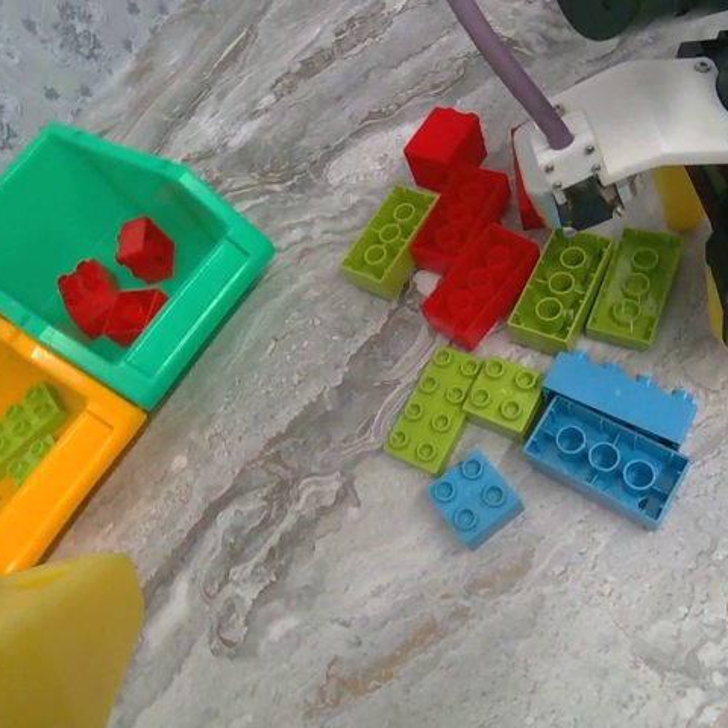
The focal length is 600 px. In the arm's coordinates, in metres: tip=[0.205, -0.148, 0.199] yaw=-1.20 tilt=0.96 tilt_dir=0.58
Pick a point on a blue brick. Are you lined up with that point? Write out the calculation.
Blue brick: pixel (472, 496)
Where the gripper would land if lowered vertically: (562, 644)
Gap right in the image ≈ -0.031 m
Gap up in the image ≈ 0.060 m
Image right, in the arm's axes = (cos(yaw), sin(yaw)) = (cos(-1.20), sin(-1.20)) = (0.362, -0.932)
Image up, in the arm's axes = (-sin(yaw), cos(yaw)) = (0.932, 0.362)
Move = gap right × image right + gap up × image up = -0.031 × (0.362, -0.932) + 0.060 × (0.932, 0.362) = (0.045, 0.051) m
New position = tip + move = (0.205, -0.148) + (0.045, 0.051) = (0.250, -0.097) m
Length of the move = √(0.045² + 0.051²) = 0.068 m
Lined up (within 0.02 m)? 0.068 ≥ 0.02, so no
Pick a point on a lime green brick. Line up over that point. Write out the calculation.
Lime green brick: pixel (637, 284)
Where the gripper would land if lowered vertically: (562, 644)
Gap right in the image ≈ 0.055 m
Gap up in the image ≈ 0.162 m
Image right, in the arm's axes = (cos(yaw), sin(yaw)) = (cos(-1.20), sin(-1.20)) = (0.362, -0.932)
Image up, in the arm's axes = (-sin(yaw), cos(yaw)) = (0.932, 0.362)
Move = gap right × image right + gap up × image up = 0.055 × (0.362, -0.932) + 0.162 × (0.932, 0.362) = (0.171, 0.007) m
New position = tip + move = (0.205, -0.148) + (0.171, 0.007) = (0.376, -0.141) m
Length of the move = √(0.171² + 0.007²) = 0.171 m
Lined up before moving (within 0.02 m)? 0.171 ≥ 0.02, so no
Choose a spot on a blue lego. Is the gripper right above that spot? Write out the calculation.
Blue lego: pixel (634, 402)
Where the gripper would land if lowered vertically: (562, 644)
Gap right in the image ≈ 0.043 m
Gap up in the image ≈ 0.092 m
Image right, in the arm's axes = (cos(yaw), sin(yaw)) = (cos(-1.20), sin(-1.20)) = (0.362, -0.932)
Image up, in the arm's axes = (-sin(yaw), cos(yaw)) = (0.932, 0.362)
Move = gap right × image right + gap up × image up = 0.043 × (0.362, -0.932) + 0.092 × (0.932, 0.362) = (0.101, -0.007) m
New position = tip + move = (0.205, -0.148) + (0.101, -0.007) = (0.306, -0.155) m
Length of the move = √(0.101² + (-0.007)²) = 0.101 m
Lined up (within 0.02 m)? 0.101 ≥ 0.02, so no
